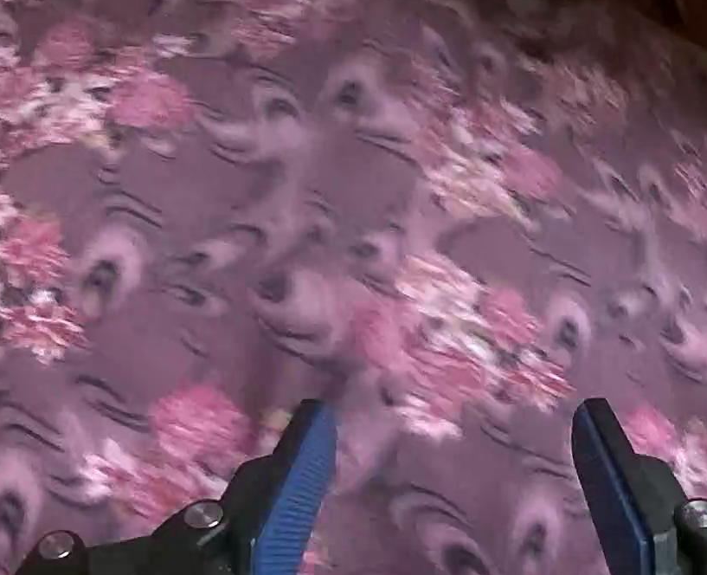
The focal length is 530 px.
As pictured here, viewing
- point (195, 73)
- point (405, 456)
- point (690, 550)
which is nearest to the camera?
point (690, 550)

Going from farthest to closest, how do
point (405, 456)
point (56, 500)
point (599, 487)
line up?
1. point (405, 456)
2. point (56, 500)
3. point (599, 487)

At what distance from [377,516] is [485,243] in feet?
0.38

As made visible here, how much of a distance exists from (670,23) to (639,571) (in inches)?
16.69

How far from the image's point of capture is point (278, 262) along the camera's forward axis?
0.18 metres

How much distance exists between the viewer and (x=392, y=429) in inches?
6.37

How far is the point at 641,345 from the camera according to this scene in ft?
0.69

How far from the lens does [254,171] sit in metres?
0.19

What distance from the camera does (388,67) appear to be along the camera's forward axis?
0.23 meters

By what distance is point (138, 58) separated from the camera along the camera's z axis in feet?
0.64

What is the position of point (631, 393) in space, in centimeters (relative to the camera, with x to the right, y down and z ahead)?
(11.4, 4.5, 19.7)

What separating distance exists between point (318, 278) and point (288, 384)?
0.125ft

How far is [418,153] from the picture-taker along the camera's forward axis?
8.33 inches

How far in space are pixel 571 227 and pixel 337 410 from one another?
0.14 meters

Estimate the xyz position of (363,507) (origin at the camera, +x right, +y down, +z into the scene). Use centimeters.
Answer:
(0.1, 6.3, 14.6)

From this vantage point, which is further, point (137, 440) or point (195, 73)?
point (195, 73)

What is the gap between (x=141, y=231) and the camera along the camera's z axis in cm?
16.9

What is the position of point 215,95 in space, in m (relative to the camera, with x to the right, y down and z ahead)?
(-0.056, -0.074, 0.196)

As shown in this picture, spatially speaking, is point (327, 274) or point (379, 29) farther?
point (379, 29)

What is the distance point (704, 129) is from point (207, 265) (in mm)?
324

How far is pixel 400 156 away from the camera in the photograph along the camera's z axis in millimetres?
208

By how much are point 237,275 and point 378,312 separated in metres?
0.05

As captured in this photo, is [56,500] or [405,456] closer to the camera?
[56,500]
